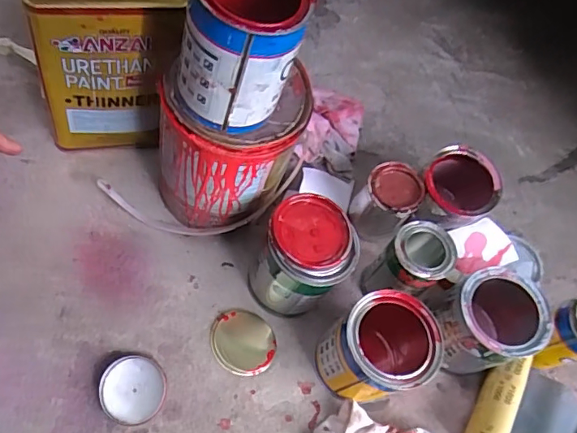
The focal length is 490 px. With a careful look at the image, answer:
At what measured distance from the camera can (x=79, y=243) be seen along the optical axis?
1.995 feet

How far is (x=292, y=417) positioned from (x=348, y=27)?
0.632 metres

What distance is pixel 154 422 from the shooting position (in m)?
0.537

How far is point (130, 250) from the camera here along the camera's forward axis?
61.6 cm

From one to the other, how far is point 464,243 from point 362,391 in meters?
0.249

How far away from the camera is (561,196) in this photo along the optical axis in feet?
2.647

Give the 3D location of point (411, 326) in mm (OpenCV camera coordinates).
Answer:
(143, 130, 589)

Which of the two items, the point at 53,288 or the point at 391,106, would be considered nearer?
the point at 53,288

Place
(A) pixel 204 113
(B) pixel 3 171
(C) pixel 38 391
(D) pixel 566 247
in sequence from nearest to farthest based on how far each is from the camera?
(A) pixel 204 113 → (C) pixel 38 391 → (B) pixel 3 171 → (D) pixel 566 247

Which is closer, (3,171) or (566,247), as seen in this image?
(3,171)

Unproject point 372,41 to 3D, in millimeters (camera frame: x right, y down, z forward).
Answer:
(135, -288, 862)

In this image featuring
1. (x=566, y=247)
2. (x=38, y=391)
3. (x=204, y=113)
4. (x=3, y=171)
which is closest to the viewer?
(x=204, y=113)

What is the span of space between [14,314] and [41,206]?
0.140 meters

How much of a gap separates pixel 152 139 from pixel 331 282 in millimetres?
315

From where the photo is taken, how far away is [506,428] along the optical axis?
1.889 ft

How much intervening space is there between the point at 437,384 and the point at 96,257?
470mm

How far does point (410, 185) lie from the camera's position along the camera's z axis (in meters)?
0.639

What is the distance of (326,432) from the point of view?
56.9 cm

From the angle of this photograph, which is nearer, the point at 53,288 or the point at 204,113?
the point at 204,113

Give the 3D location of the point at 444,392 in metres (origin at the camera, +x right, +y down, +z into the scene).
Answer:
(0.198, 0.228, 0.643)

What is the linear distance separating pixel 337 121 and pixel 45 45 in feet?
1.330

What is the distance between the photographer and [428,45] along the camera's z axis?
0.900 metres

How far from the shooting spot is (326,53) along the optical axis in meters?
0.832
